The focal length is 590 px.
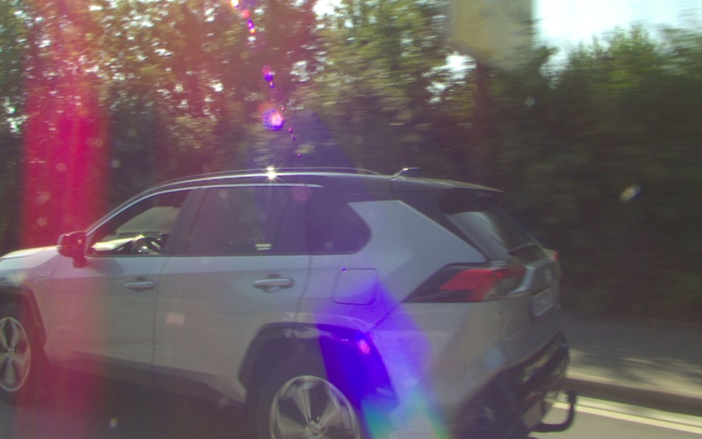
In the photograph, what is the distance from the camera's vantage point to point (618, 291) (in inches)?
275

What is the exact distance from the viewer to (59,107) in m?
10.6

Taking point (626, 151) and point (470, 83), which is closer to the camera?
point (626, 151)

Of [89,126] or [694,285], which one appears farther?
[89,126]

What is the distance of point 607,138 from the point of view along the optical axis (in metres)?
7.36

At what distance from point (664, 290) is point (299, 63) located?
27.1ft

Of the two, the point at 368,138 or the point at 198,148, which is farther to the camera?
the point at 198,148

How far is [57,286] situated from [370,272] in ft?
7.93

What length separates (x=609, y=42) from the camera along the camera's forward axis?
8.15 meters

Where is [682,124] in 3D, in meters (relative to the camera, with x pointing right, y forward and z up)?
(3.87, 7.12, 1.08)

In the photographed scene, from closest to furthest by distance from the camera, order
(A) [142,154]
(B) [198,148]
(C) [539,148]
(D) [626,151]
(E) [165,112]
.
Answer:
(D) [626,151]
(C) [539,148]
(B) [198,148]
(A) [142,154]
(E) [165,112]

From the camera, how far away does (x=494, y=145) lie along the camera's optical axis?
7.78 meters

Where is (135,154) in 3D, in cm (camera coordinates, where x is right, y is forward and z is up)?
(-425, 1117, 122)

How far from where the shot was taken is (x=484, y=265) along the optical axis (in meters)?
2.67

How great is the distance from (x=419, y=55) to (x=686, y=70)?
3647 mm

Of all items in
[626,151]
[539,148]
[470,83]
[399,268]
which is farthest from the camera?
[470,83]

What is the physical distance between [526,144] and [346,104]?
317 cm

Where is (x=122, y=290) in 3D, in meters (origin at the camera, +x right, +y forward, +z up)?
(-1.43, 3.58, -0.43)

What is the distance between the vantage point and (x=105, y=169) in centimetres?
1169

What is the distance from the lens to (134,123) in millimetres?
11782

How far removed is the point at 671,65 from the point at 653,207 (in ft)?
6.01

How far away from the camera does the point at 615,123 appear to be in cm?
757

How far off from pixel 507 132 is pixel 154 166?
6664mm
